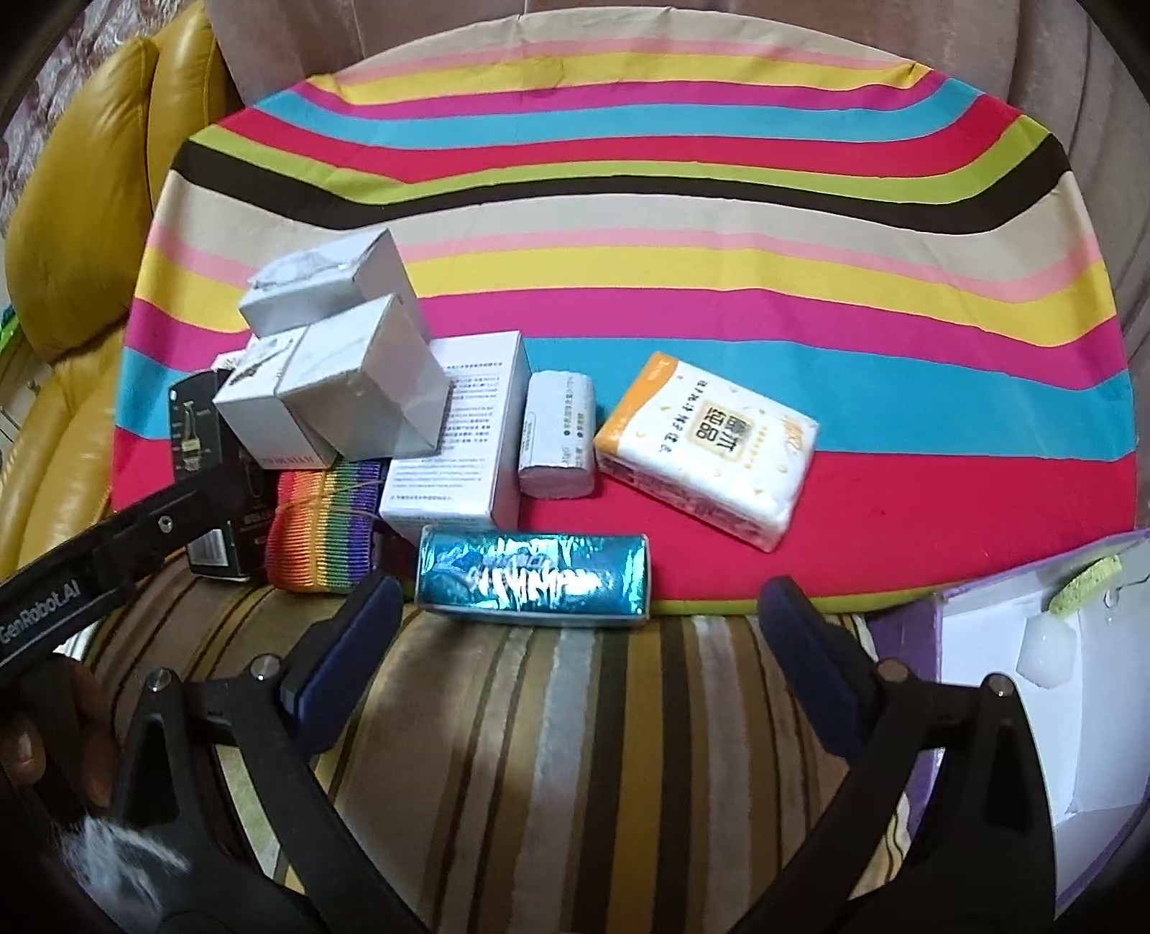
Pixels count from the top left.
Operator: Judging by the photo, is the flat white carton at pixel (460, 430) more to the left or more to the right than the orange-and-white tissue pack at pixel (709, 448)?
a: right
b: left
Robot: b
Operator: Is the shiny teal pack at pixel (535, 570) narrow enough to fit between gripper fingers opened all the way to 1 cm?
a: Yes
b: No
Robot: b
Operator: Relative to the shiny teal pack at pixel (535, 570), tell me if the orange-and-white tissue pack at pixel (709, 448) is right or left in the image.
a: right
b: left
Robot: a
